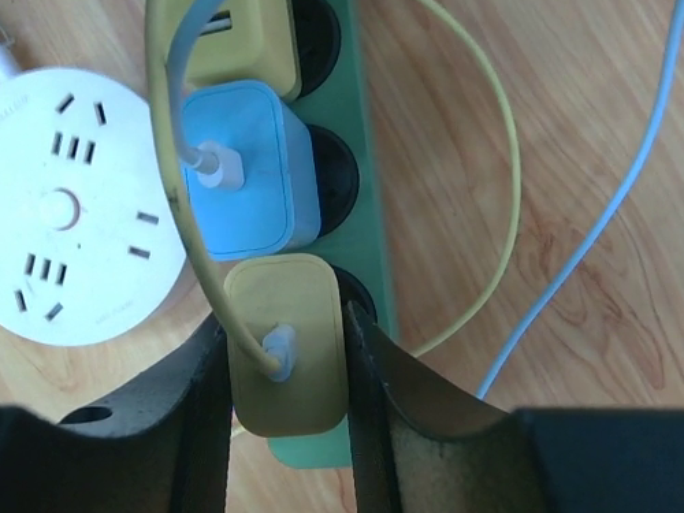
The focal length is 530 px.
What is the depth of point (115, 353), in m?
0.222
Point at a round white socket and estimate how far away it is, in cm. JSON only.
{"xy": [59, 235], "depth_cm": 18.9}
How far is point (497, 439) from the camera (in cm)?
4.0
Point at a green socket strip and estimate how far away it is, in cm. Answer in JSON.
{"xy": [335, 107], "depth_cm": 15.8}
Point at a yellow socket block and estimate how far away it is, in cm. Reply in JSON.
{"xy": [290, 290], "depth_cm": 12.3}
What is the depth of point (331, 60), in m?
0.157
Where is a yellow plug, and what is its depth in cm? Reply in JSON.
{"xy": [248, 41], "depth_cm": 12.1}
